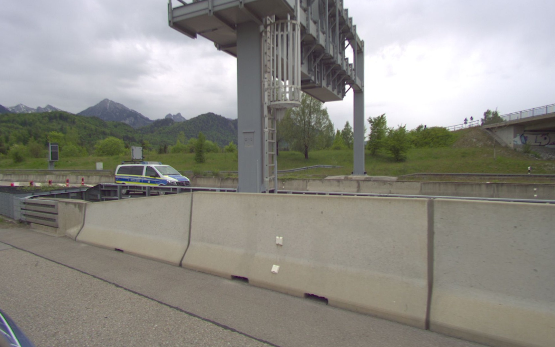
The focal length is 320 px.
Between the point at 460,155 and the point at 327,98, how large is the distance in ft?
131

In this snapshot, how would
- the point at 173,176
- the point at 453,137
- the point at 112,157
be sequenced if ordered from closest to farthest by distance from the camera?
the point at 173,176, the point at 453,137, the point at 112,157

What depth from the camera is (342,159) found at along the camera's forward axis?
50363 millimetres

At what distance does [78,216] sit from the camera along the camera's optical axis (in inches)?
281

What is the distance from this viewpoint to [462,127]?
6478 centimetres

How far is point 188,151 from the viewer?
72.2m

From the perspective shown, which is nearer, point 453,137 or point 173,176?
point 173,176

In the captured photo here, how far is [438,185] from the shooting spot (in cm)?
1886

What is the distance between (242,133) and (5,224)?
317 inches

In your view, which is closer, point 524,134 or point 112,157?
point 524,134

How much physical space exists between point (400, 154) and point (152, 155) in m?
54.4

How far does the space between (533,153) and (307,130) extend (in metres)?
31.6

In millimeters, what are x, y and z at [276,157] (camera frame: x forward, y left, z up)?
(7715, 29, 384)

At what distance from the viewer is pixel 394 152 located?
159 feet

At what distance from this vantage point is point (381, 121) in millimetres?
51202

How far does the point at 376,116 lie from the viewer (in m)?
50.7

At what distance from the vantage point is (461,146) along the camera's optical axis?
179 feet

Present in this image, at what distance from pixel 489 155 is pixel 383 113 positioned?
52.8 feet

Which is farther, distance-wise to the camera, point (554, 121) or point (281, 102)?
point (554, 121)

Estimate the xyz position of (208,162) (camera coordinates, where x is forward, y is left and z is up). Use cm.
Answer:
(5775, 1267, 200)

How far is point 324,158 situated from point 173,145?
39.0 meters

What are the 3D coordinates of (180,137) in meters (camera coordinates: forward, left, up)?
(77.75, 23.93, 8.50)

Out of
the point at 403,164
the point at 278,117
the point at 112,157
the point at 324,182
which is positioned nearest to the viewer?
the point at 278,117
